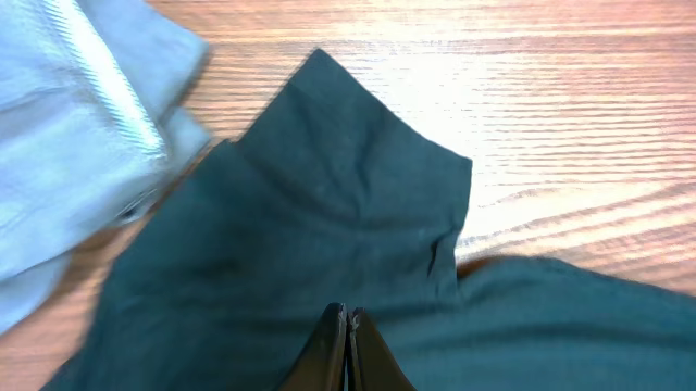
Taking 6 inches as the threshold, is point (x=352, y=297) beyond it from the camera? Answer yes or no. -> Yes
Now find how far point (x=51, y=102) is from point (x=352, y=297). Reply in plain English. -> It's about 6.4 inches.
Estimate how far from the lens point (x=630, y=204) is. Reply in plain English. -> The depth is 8.5 inches.
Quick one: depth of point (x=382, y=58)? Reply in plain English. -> About 8.2 inches.
